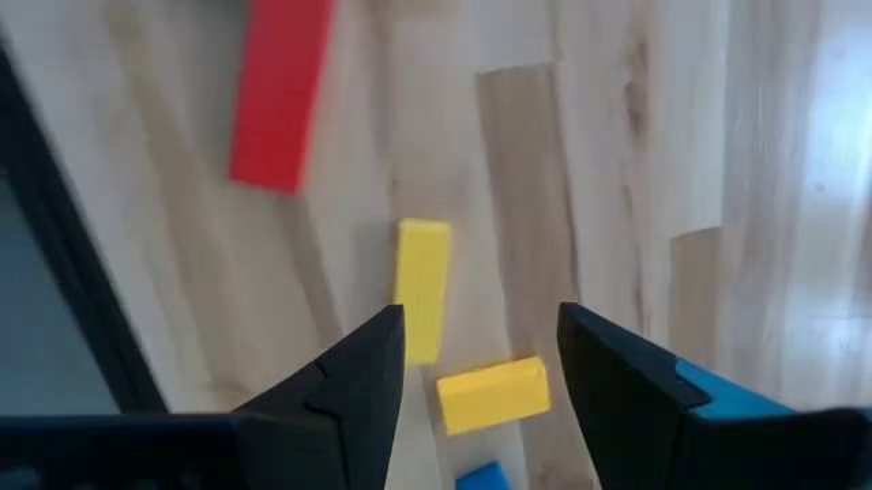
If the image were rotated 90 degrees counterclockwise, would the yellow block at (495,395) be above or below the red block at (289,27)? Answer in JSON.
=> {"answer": "above"}
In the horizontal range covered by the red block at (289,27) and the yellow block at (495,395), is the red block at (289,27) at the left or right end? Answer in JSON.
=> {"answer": "left"}
